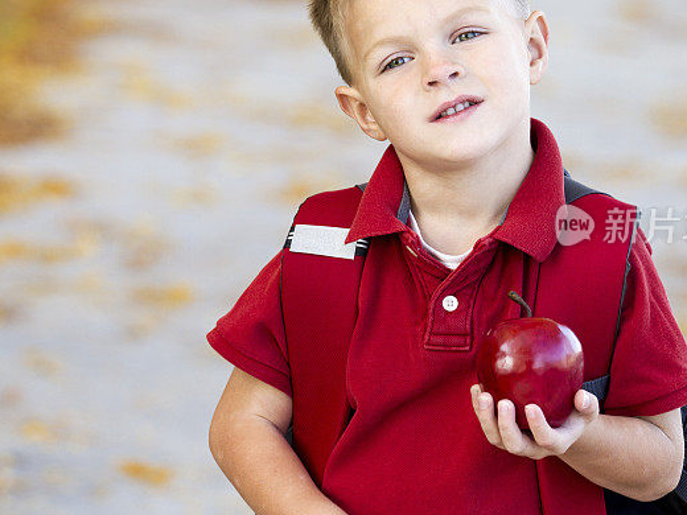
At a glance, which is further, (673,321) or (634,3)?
(634,3)

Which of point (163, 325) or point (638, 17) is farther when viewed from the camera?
point (638, 17)

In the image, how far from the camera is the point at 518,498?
12.1ft

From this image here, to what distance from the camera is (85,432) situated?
7.50m

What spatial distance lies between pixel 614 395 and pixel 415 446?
0.85ft

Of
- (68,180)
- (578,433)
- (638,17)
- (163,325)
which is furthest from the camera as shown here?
(638,17)

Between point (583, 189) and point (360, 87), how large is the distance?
325mm

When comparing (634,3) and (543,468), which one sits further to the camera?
(634,3)

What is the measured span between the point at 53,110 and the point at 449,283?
784 centimetres

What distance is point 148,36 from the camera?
42.4ft

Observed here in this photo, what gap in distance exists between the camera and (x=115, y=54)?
40.9ft

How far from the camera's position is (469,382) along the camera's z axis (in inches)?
145

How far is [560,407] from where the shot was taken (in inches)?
134

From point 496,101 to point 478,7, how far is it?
0.13 metres

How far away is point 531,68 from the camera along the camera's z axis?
3.94 m

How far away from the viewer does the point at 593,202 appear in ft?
12.4

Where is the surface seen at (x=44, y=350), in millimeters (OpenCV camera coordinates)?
(-837, 260, 8200)

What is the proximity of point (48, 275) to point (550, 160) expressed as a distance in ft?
17.2

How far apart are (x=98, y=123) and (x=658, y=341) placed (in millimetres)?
7638

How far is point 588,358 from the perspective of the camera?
3676 mm

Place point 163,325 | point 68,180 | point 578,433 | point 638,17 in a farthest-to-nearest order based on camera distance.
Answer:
point 638,17 → point 68,180 → point 163,325 → point 578,433

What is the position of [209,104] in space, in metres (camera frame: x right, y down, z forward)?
(-0.53, -0.60, 11.59)

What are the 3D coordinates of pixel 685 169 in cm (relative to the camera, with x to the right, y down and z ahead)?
(122, -31, 1045)
